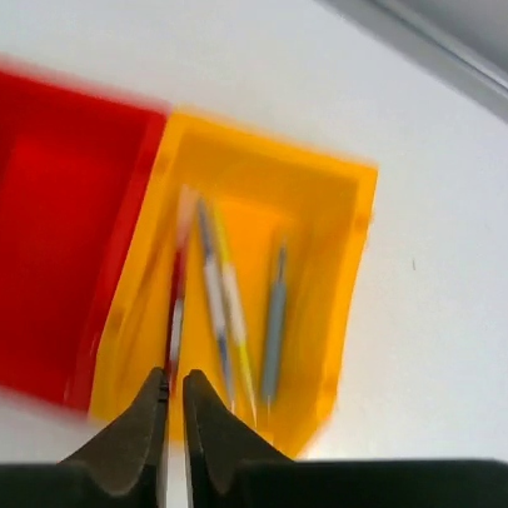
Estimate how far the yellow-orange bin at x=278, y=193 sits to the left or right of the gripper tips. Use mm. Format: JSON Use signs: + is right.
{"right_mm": 64}
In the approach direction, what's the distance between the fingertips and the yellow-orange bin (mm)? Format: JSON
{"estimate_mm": 176}
